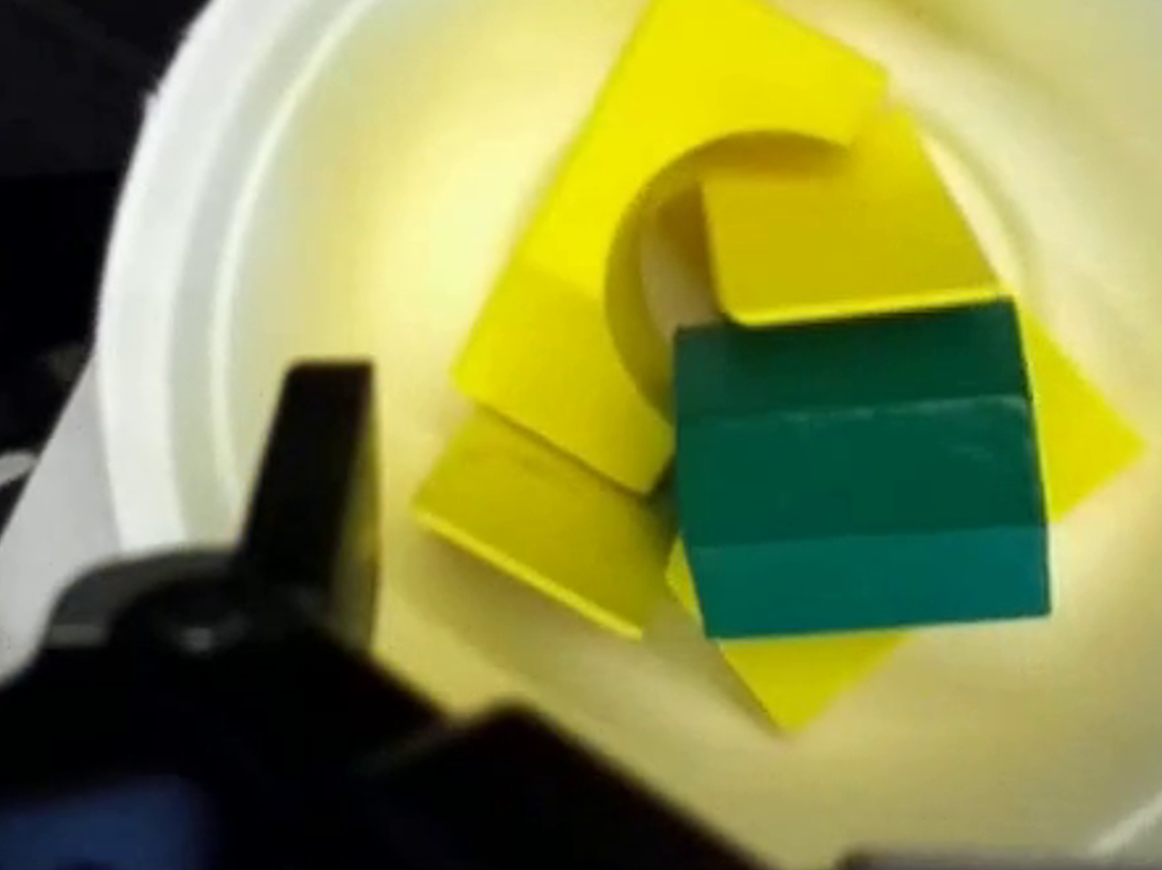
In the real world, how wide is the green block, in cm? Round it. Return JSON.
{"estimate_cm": 4}

